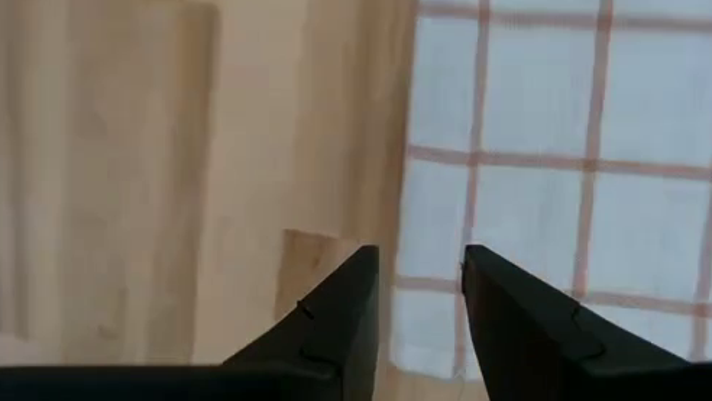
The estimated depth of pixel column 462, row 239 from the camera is 22.8 cm.
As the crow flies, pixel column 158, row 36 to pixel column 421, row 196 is 15.5 cm.
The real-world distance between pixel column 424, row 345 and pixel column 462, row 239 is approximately 6.0 cm.
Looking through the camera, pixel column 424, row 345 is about 24.3 cm away.
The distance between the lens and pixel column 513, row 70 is 20.8 cm.
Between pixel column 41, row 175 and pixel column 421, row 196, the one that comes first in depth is pixel column 421, row 196.
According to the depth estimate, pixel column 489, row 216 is 22.3 cm from the camera.
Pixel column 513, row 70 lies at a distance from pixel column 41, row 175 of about 25.9 cm.
